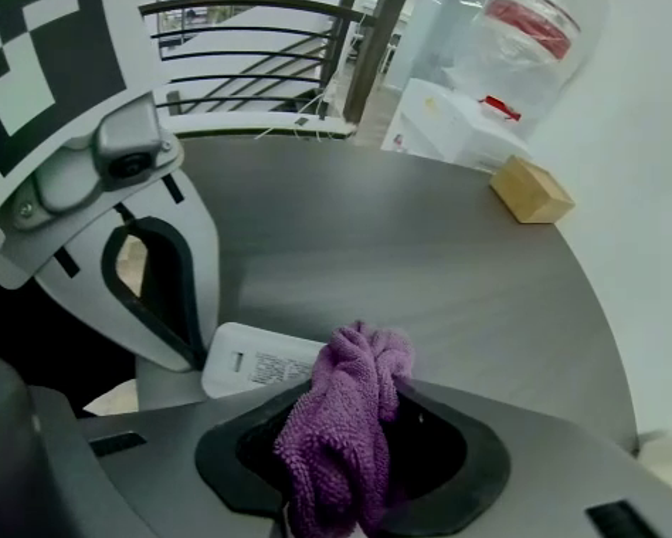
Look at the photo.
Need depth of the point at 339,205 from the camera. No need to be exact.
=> 235 mm
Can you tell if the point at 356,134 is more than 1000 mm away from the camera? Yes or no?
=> yes
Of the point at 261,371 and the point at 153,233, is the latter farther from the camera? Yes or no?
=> no
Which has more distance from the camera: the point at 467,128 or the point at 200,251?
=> the point at 467,128
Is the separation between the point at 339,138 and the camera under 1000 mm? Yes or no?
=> no
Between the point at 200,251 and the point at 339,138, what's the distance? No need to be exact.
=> 2004 mm
